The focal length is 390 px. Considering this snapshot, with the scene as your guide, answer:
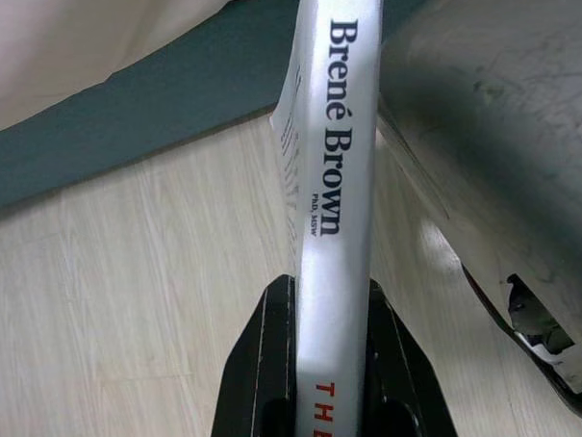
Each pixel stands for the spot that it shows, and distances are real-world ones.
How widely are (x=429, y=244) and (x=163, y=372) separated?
0.400 m

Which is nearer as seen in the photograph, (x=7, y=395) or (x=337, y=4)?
(x=337, y=4)

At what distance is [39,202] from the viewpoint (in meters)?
0.618

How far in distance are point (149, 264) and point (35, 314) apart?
26.1 centimetres

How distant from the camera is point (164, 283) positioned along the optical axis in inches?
21.31

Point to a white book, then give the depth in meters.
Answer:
(335, 178), 0.067 meters

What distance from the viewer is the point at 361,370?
0.069 meters

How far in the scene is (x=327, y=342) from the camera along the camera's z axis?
0.220ft

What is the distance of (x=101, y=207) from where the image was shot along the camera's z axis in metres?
0.574

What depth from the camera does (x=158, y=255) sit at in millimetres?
542

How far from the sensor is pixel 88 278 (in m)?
0.593

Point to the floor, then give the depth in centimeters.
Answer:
[125,304], 56.9 centimeters

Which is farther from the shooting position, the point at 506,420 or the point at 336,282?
the point at 506,420

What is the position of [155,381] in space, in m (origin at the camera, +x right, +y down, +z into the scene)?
(-0.193, 0.232, 0.554)

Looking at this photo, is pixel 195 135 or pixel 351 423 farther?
pixel 195 135

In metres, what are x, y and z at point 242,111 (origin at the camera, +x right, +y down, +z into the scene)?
(-0.055, -0.122, 0.442)

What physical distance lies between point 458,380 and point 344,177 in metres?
0.428

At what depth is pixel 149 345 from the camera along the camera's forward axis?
55.6cm

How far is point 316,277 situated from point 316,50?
3.9cm
